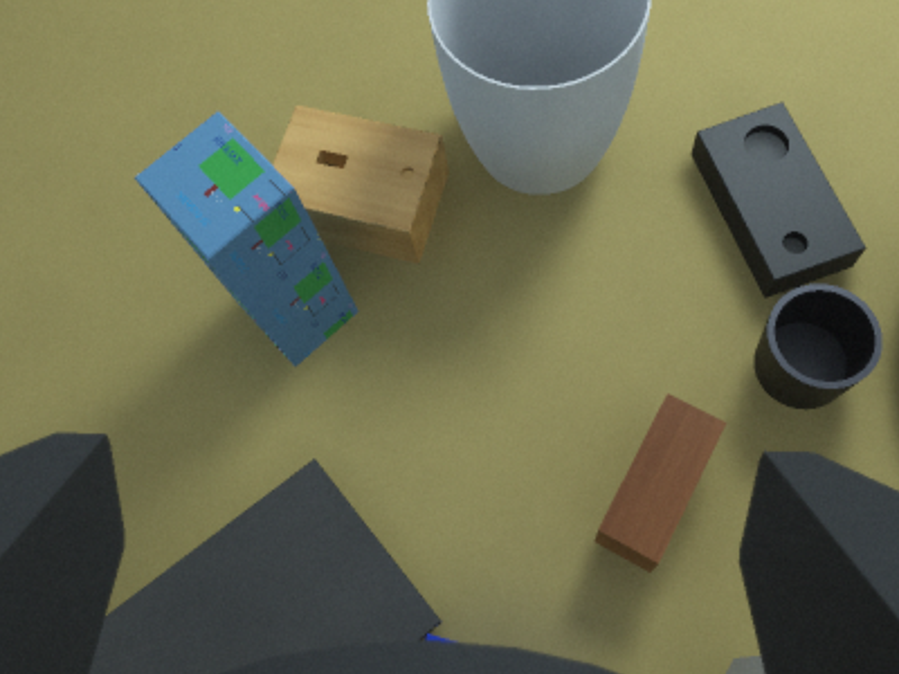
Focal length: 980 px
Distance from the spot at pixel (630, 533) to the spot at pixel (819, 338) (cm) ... 13.6
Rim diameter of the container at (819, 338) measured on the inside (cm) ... 4.1
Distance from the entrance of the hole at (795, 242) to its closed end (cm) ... 0.7
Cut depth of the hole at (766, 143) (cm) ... 0.7
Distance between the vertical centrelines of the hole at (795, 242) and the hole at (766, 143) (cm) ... 5.4
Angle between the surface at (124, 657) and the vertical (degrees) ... 81
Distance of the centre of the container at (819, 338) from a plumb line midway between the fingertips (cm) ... 17.8
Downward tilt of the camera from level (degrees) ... 71
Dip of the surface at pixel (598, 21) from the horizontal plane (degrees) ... 84
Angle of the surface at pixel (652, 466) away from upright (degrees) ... 90
